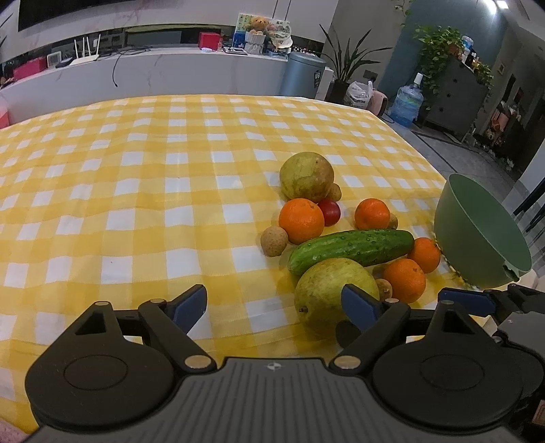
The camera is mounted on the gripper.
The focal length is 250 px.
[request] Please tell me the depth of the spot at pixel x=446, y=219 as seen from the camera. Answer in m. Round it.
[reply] 0.28 m.
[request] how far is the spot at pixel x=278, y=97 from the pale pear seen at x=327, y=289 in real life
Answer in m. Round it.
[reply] roughly 0.54 m
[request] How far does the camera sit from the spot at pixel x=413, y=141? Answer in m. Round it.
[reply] Its depth is about 1.89 m.
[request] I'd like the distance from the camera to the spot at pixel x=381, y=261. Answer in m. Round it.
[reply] Looks like 0.25 m.
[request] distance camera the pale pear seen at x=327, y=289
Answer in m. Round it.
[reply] Its depth is about 0.17 m.
